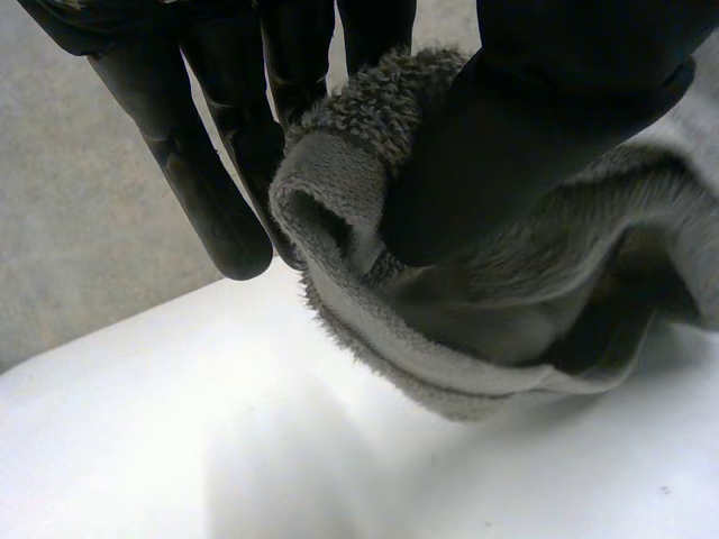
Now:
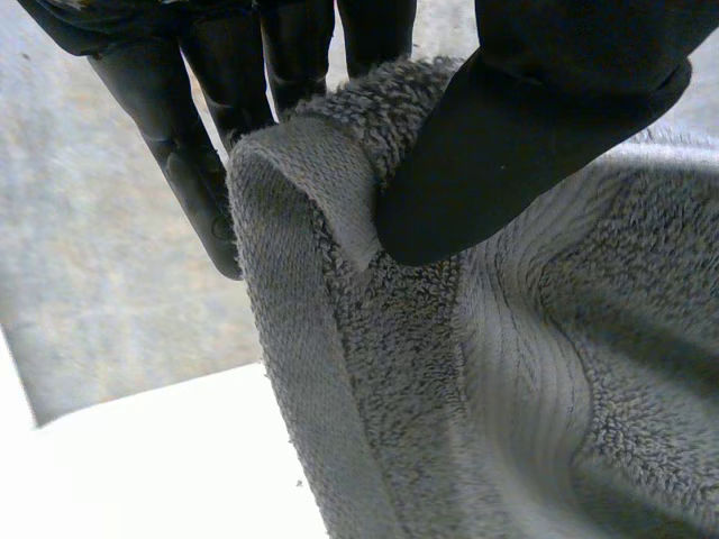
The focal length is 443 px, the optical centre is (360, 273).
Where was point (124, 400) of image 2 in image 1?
[74, 342]
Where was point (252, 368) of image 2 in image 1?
[198, 293]
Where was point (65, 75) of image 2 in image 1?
out of view
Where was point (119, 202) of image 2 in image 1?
[18, 140]
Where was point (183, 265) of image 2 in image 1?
[106, 200]
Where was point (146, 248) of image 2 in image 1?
[61, 187]
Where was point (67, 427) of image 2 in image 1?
[20, 374]
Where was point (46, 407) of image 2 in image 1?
out of view
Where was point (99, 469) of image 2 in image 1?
[61, 402]
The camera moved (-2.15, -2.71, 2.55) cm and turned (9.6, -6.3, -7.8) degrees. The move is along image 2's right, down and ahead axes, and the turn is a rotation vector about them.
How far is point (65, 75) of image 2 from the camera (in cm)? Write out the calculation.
Match in image 1: out of view, so can't triangulate
Depth ≈ 56.2 cm
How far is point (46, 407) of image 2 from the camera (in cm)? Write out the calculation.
Match in image 1: out of view, so can't triangulate
Depth ≈ 60.8 cm
